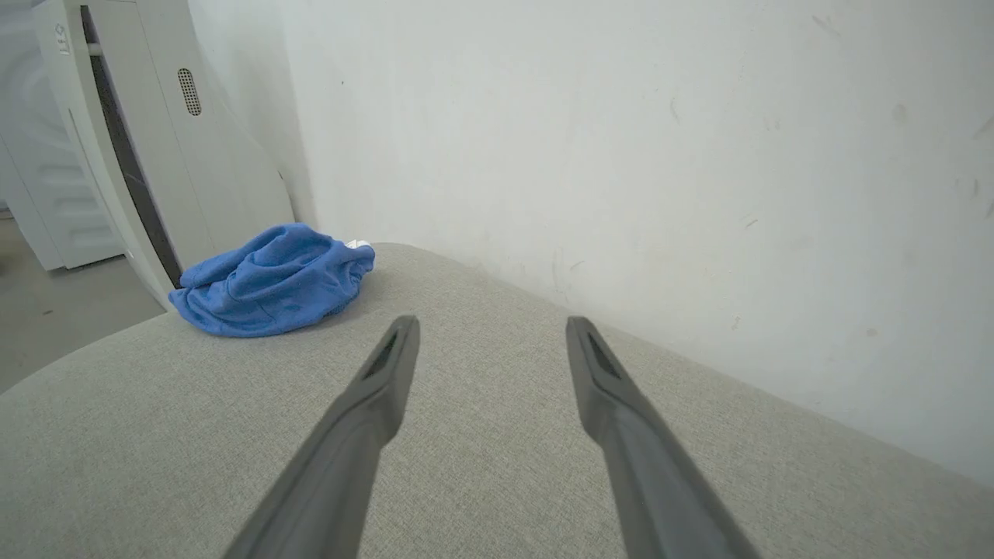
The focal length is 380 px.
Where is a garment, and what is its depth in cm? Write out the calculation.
Pixel: (268, 281)
Edge pixels: (253, 238), (297, 328)
Apparent span = sqrt((297 - 253)**2 + (328 - 238)**2) = 100 px
Physical span ~ 9.6 cm
Depth = focal length * physical span / apparent span = 380 * 9.6 / 100 = 36.5 cm
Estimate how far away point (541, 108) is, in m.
0.52
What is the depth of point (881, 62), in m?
0.31
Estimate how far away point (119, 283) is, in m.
1.13
